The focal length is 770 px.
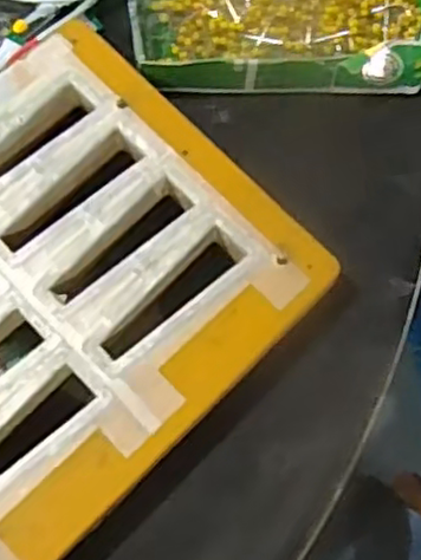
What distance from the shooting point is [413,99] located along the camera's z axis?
0.51 m

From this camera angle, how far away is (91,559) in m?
0.43

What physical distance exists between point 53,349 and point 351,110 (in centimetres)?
24.2

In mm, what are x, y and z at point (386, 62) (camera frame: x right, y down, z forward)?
(111, -138, 475)

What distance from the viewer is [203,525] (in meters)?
0.45

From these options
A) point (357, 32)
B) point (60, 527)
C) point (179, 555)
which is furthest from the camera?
point (357, 32)

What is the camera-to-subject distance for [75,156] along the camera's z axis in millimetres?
452

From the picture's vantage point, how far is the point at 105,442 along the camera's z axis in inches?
16.10

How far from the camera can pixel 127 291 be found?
0.43m

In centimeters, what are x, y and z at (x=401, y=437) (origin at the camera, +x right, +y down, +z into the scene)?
(28.7, 23.6, 117.8)

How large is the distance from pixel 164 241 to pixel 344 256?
109 millimetres

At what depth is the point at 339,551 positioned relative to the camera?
510 mm

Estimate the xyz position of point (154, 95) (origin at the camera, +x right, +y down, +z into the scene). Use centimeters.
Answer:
(-3.4, -11.1, 45.6)

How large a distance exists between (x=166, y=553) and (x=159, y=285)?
0.15 meters

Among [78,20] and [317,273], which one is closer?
[317,273]

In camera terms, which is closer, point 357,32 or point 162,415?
point 162,415

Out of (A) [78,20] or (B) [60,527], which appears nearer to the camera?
(B) [60,527]

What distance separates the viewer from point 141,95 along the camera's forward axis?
456 mm

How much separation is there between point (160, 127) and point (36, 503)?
0.22 meters

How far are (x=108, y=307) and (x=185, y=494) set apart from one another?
0.12 metres

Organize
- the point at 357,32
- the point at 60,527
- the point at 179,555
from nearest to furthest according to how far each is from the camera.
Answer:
the point at 60,527 < the point at 179,555 < the point at 357,32

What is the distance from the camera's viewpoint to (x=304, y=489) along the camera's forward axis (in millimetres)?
454
